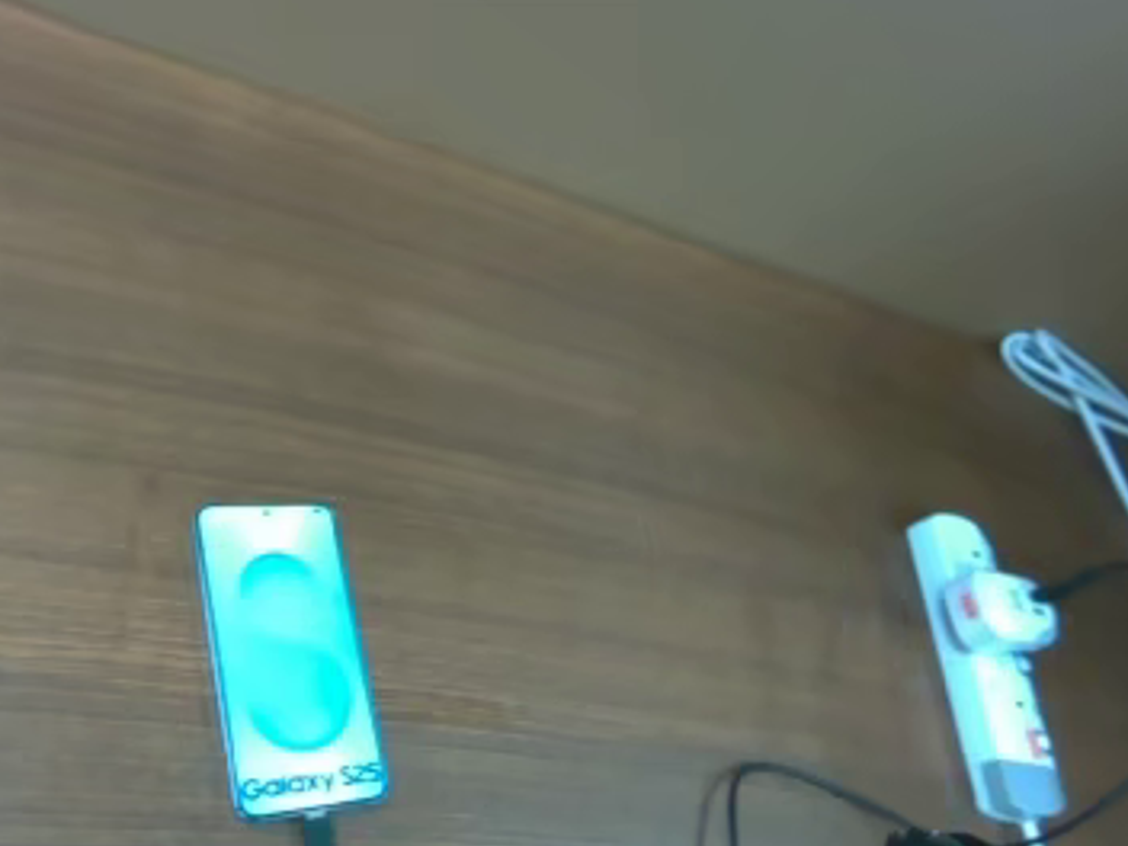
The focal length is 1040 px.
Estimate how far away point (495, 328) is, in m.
0.62
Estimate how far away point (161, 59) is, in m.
0.60
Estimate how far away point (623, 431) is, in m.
0.63
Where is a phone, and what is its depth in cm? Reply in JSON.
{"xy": [299, 729], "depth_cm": 45.4}
